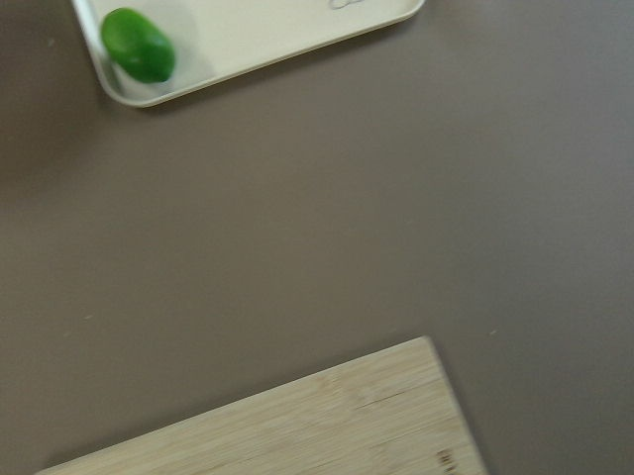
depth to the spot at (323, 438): 336 mm.
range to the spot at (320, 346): 362 mm.
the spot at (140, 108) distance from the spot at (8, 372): 235 mm.
